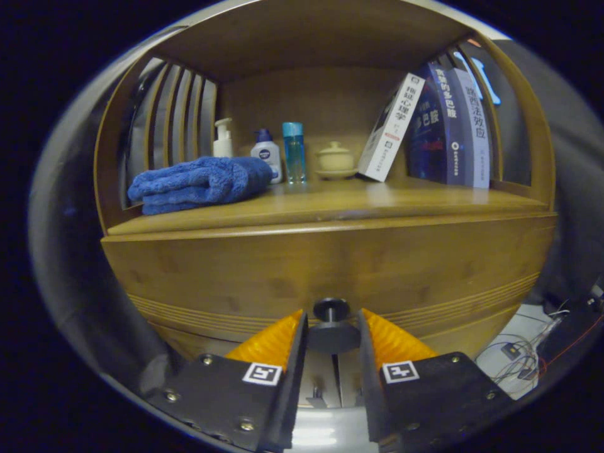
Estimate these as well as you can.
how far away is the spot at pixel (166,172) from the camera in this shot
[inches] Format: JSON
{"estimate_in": 7.9}
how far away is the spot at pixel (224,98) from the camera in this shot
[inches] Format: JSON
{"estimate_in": 16.1}
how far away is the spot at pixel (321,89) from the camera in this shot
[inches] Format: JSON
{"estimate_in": 15.1}
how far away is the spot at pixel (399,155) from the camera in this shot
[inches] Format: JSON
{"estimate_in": 16.1}
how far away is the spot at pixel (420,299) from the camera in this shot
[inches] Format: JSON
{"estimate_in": 5.2}
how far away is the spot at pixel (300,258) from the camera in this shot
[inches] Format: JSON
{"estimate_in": 5.2}
